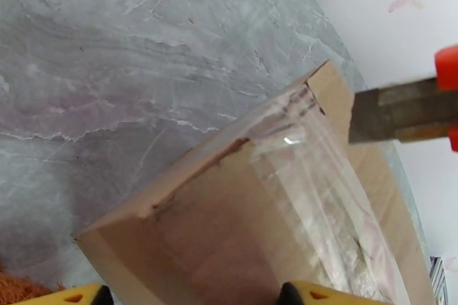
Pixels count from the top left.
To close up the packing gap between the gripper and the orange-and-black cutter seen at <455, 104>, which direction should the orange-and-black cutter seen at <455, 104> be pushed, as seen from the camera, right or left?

left

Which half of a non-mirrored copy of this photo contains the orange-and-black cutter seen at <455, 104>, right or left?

right

